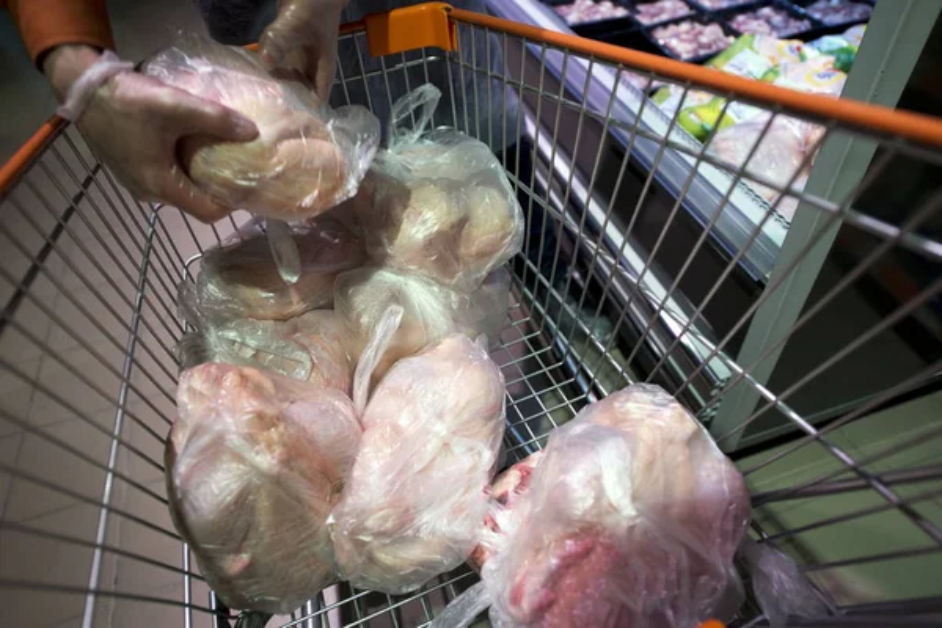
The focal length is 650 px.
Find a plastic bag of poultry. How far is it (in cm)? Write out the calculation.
Position in the image: (419, 463)
Edge pixels: (388, 592), (454, 338)
Span in pixels = √((454 − 388)² + (592 − 338)²) = 262 px
Physical span ≈ 23.0 cm
Distance = focal length × physical span / span in pixels = 650 × 23.0 / 262 = 57.1 cm
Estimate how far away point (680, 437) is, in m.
0.523
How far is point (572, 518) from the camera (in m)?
0.494
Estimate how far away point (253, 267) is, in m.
0.690
